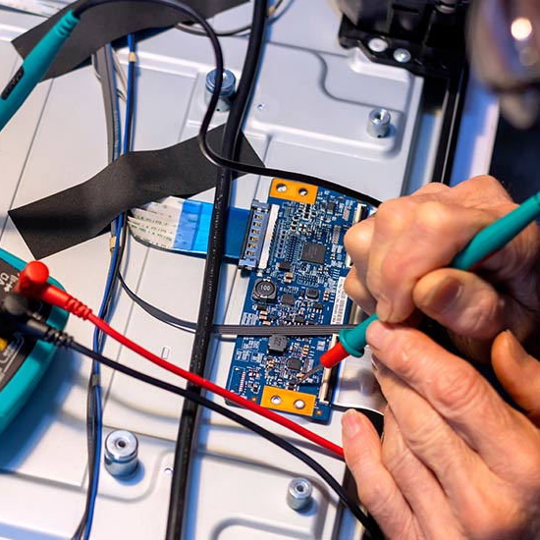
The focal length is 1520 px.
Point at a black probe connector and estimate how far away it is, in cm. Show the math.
Position in the image: (26, 322)
Opposite edges: (0, 309), (70, 344)
Size in the image = sqrt((70 - 0)^2 + (344 - 309)^2) = 78 px
Physical size: about 3.3 cm
Depth = focal length * physical size / size in the image = 1520 * 3.3 / 78 = 64.3 cm
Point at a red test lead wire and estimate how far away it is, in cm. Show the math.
Position in the image: (78, 308)
Opposite edges: (19, 276), (343, 456)
Size in the image = sqrt((343 - 19)^2 + (456 - 276)^2) = 371 px
Physical size: about 15.9 cm
Depth = focal length * physical size / size in the image = 1520 * 15.9 / 371 = 65.1 cm
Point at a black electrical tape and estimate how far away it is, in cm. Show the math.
Position in the image: (119, 194)
Opposite edges: (19, 232), (246, 141)
Size in the image = sqrt((246 - 19)^2 + (232 - 141)^2) = 245 px
Physical size: about 11.7 cm
Depth = focal length * physical size / size in the image = 1520 * 11.7 / 245 = 72.6 cm
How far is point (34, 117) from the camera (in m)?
0.75
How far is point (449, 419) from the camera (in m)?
0.60
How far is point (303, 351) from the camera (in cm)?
68.1
